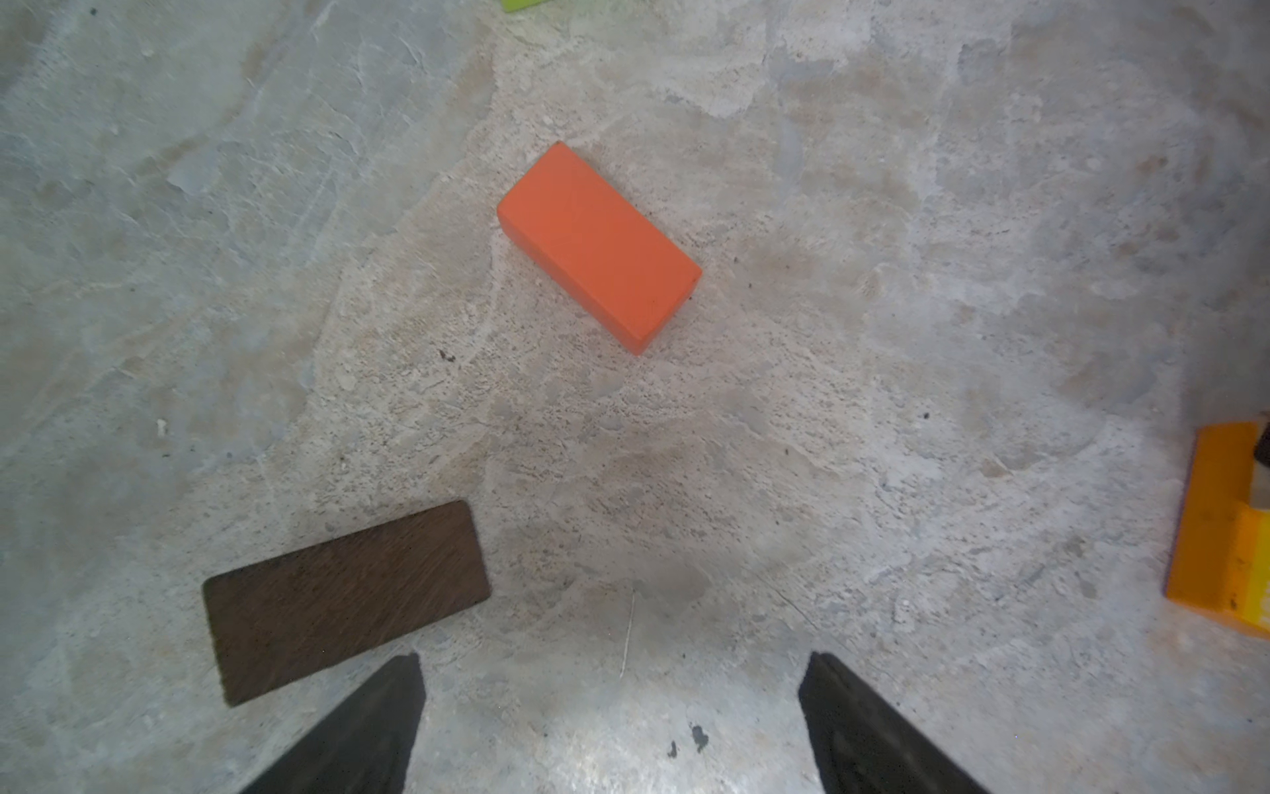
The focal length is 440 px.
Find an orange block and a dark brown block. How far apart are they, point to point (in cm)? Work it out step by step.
Orange block: pixel (597, 247), depth ~ 13.6 cm
Dark brown block: pixel (348, 601), depth ~ 12.1 cm
Offset across the image ~ 11.7 cm
Depth offset = 13.6 - 12.1 = 1.5 cm
Distance = sqrt(offset across the image**2 + depth offset**2) = sqrt(11.7**2 + 1.5**2) = 11.8 cm
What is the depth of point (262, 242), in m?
0.147
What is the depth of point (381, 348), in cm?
14.5
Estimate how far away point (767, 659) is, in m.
0.138
